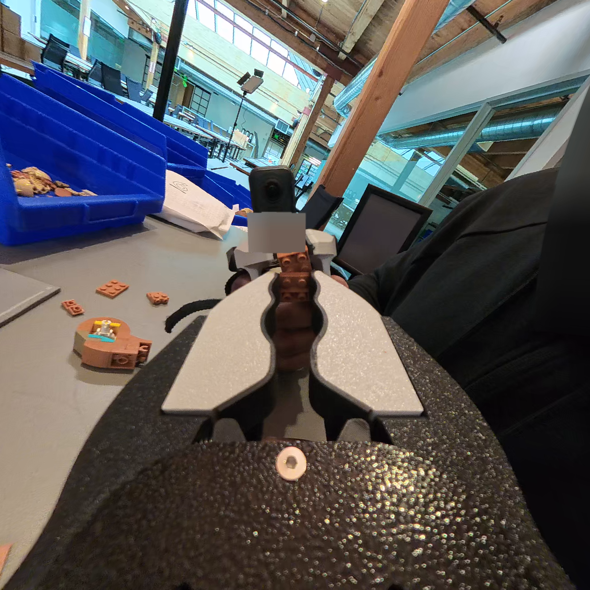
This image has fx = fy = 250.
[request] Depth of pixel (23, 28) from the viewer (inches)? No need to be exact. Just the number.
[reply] 156
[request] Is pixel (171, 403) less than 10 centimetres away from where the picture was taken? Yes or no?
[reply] Yes.
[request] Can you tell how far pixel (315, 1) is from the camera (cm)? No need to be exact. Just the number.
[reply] 386
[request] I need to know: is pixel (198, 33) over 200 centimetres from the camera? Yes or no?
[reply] Yes.
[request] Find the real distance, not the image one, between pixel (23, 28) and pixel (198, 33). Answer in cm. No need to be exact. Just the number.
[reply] 278
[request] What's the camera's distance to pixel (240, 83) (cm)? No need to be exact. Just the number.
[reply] 326
